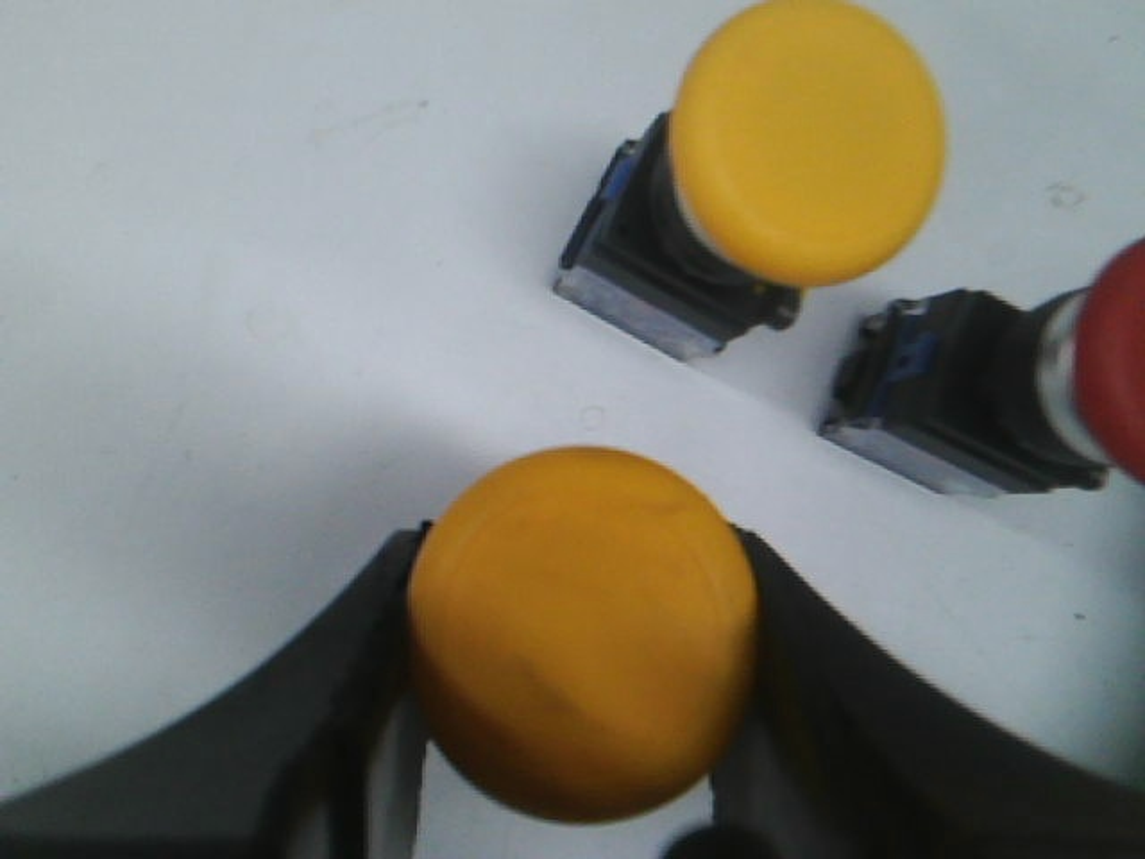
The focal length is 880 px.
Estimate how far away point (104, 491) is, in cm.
16.3
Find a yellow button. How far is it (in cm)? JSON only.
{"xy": [809, 138], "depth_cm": 11.5}
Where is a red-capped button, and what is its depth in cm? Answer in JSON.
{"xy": [1111, 323], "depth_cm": 12.4}
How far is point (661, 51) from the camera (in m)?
0.20
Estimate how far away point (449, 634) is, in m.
0.10
